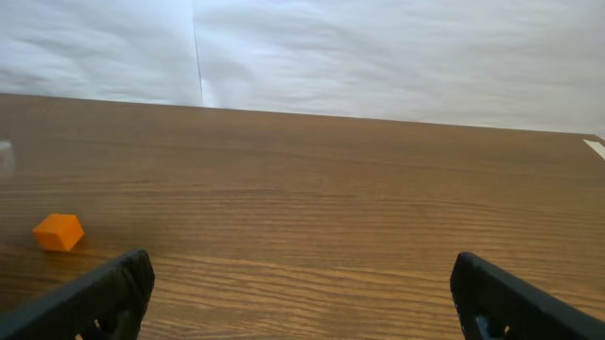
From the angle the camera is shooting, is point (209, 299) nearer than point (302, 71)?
Yes

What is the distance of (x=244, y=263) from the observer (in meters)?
0.310

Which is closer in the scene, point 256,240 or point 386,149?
point 256,240

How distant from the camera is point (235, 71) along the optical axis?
0.600 m

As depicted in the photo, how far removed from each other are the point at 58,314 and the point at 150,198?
1.161ft

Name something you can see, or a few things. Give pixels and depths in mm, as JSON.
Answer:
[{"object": "white wall", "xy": [379, 57], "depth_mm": 570}, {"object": "orange cube", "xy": [58, 231], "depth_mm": 301}]

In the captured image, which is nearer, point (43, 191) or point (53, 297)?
point (53, 297)

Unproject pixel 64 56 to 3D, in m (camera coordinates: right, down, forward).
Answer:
(-0.466, -0.231, 0.605)

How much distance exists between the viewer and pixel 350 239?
346 mm

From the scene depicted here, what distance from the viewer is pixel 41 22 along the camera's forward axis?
57.2 centimetres

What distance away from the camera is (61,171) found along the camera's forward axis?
429 mm

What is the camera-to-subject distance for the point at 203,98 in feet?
2.089

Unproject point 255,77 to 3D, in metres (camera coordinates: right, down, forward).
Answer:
(-0.089, -0.187, 0.605)

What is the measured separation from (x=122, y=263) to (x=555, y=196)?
0.544 metres

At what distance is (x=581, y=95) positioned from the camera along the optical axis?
0.595 metres

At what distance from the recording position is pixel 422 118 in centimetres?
63.6

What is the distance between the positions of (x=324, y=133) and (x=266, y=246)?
0.962ft

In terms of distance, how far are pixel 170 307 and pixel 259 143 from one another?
0.314 m
